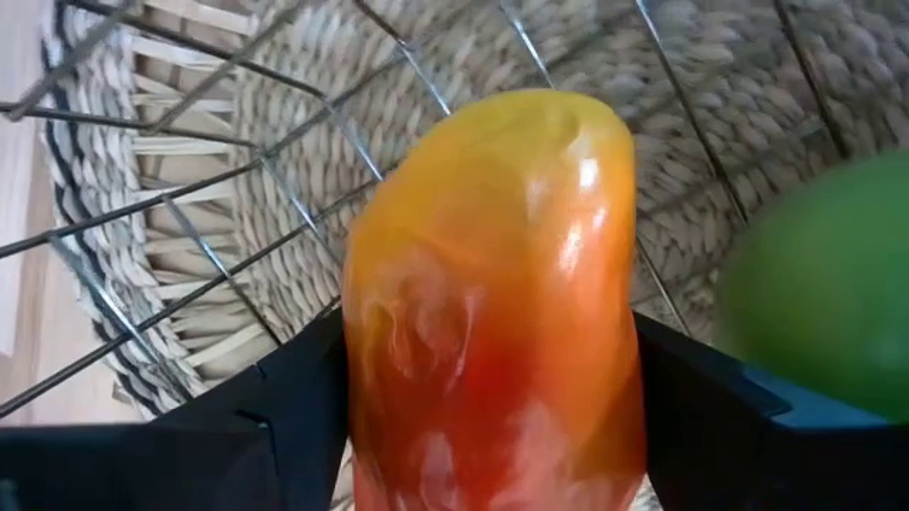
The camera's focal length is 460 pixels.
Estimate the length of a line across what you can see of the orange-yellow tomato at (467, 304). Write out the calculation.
Physical span ≈ 5.0 cm
Edge pixels: (344, 309), (628, 298)
Span in pixels = √((628 − 344)² + (309 − 298)²) = 284 px
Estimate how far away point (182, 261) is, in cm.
16.6
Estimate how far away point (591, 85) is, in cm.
13.8
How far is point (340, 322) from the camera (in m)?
0.093
